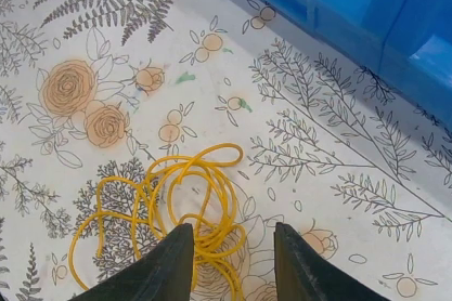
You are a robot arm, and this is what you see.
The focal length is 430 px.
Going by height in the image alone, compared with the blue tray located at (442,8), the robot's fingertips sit lower.
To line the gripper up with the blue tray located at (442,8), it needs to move 7.7 centimetres right.
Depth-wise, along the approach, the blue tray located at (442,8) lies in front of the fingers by 6.8 centimetres.
